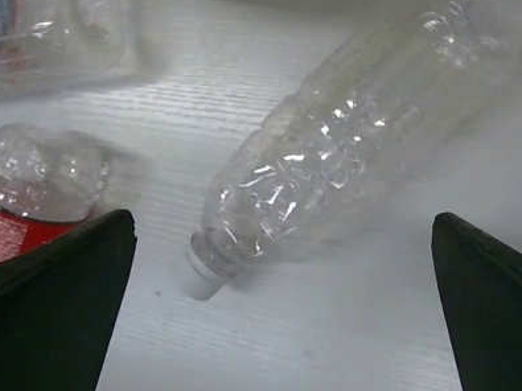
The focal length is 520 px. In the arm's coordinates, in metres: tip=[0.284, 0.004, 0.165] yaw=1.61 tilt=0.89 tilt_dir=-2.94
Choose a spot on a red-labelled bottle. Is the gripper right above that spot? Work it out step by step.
Red-labelled bottle: pixel (41, 180)
Going straight down, the gripper lands at: (346, 189)
Gap right in the image ≈ -0.161 m
Gap up in the image ≈ 0.006 m
Image right, in the arm's axes = (cos(yaw), sin(yaw)) = (cos(1.61), sin(1.61)) = (-0.039, 0.999)
Image up, in the arm's axes = (-sin(yaw), cos(yaw)) = (-0.999, -0.039)
Move = gap right * image right + gap up * image up = -0.161 * (-0.039, 0.999) + 0.006 * (-0.999, -0.039) = (0.000, -0.161) m
Goal = tip + move = (0.284, 0.004) + (0.000, -0.161) = (0.284, -0.157) m
Length of the move = sqrt(0.000^2 + (-0.161)^2) = 0.161 m
Lined up (within 0.02 m)? 0.161 >= 0.02, so no
